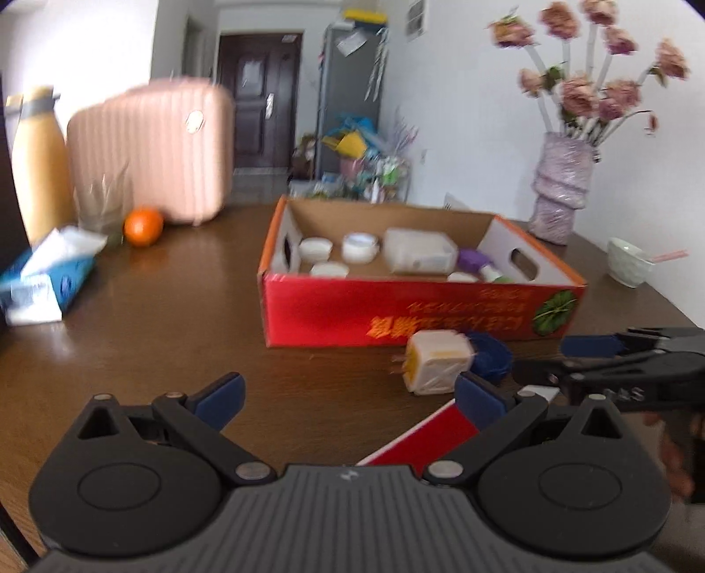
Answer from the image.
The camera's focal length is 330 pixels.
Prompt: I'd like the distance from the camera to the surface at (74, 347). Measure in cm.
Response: around 23.1 centimetres

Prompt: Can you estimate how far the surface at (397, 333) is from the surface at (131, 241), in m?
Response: around 0.403 metres

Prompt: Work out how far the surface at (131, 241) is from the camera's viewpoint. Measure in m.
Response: around 0.406 metres

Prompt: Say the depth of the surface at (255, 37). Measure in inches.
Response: around 130.2 inches

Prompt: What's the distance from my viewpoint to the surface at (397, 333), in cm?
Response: around 27.9 centimetres

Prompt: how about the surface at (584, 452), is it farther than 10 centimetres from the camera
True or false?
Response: false

